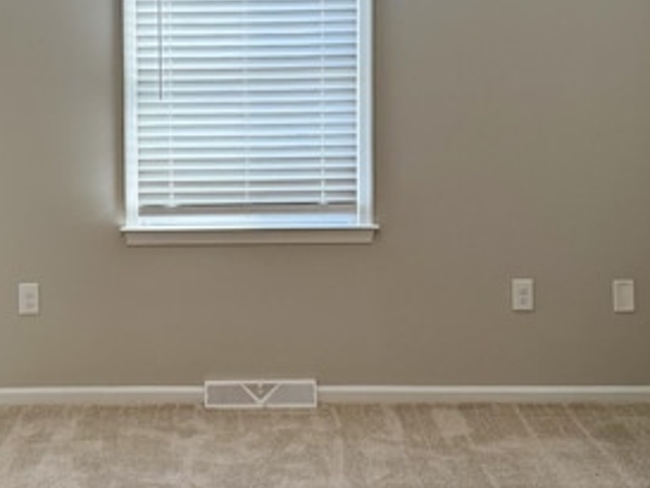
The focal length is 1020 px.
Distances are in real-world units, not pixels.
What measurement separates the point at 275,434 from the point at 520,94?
66.6 inches

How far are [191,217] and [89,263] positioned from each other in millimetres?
469

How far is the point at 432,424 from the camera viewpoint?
4157 mm

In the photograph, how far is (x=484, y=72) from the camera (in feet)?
13.9

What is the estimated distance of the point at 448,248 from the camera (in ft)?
14.3

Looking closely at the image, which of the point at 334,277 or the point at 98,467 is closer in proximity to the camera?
the point at 98,467

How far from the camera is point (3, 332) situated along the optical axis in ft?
13.9

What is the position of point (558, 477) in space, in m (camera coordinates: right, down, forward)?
(0.78, 0.77, 3.68)

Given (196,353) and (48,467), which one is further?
(196,353)

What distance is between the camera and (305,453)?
12.6 ft

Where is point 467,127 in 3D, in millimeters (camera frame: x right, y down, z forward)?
(585, -487, 4261)

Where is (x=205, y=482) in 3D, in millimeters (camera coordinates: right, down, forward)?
(-411, 799, 3552)

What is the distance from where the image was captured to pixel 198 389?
4.35 m

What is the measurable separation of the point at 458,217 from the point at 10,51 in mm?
1984

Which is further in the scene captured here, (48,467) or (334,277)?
(334,277)

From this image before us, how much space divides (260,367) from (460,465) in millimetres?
982

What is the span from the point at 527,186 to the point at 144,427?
1836mm

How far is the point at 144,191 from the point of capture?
13.8 ft

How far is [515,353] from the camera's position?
445cm

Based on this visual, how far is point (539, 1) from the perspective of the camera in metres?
4.20

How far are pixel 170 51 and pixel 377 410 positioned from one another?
5.58 feet
